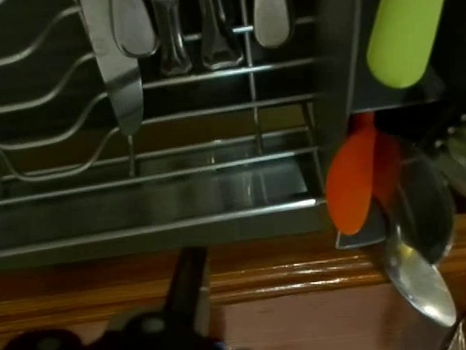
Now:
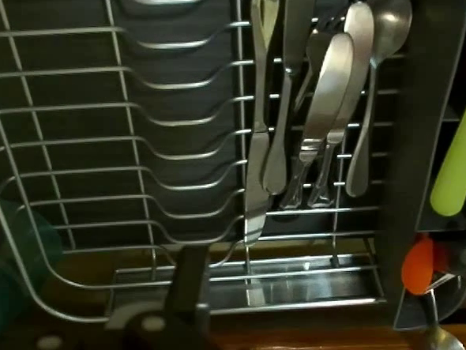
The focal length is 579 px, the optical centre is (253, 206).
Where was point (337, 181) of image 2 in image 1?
[240, 25]
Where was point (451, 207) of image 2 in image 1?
[405, 73]
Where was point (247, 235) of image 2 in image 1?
[121, 119]
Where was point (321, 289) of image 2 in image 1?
[245, 189]
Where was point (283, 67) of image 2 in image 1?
out of view
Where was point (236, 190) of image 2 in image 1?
[80, 57]
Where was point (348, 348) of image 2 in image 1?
[281, 268]
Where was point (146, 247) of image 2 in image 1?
out of view
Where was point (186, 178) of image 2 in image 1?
out of view
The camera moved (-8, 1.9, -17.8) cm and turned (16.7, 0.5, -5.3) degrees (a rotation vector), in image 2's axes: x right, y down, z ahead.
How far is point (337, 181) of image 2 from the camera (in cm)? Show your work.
Match in image 1: (240, 25)
Lens distortion: small
With the camera's turn undone = (240, 25) rotated by (-16.7, -0.5, 5.3) degrees = (244, 198)
Shift in x = 244 - 337 = -93 px
Pixels from centre = 244 - 253 = -9 px
Depth = (focal length * move right - pixels from centre * move ahead) / shift = (579 * (-8) - (-9) * (-17.8)) / (-93) = (-4632 - 160.2) / (-93) = -4792.2 / (-93) = 51.5 cm
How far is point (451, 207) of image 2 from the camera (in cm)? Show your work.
Match in image 1: (405, 73)
Lens distortion: small
With the camera's turn undone = (405, 73) rotated by (-16.7, -0.5, 5.3) degrees = (400, 258)
Shift in x = 400 - 451 = -51 px
Pixels from centre = 400 - 253 = 147 px
Depth = (focal length * move right - pixels from centre * move ahead) / shift = (579 * (-8) - 147 * (-17.8)) / (-51) = (-4632 - (-2616.6)) / (-51) = -2015.4 / (-51) = 39.5 cm
